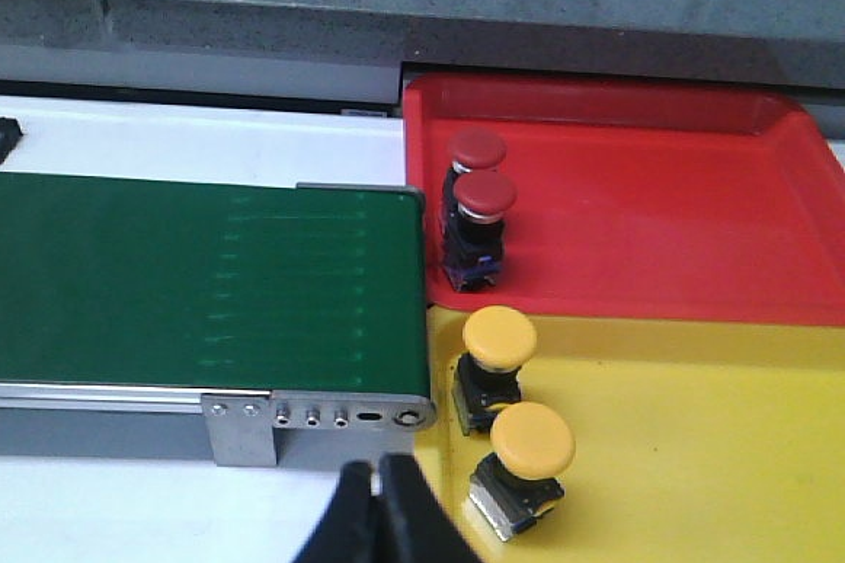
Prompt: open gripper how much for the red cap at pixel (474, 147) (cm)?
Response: It measures about 3.6 cm.

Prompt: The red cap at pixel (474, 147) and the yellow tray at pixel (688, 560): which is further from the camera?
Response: The more distant is the red cap.

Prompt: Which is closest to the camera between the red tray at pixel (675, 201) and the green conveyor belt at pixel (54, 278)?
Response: Should be the green conveyor belt.

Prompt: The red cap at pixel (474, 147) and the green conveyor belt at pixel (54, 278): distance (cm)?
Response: My estimate is 25.8 cm.

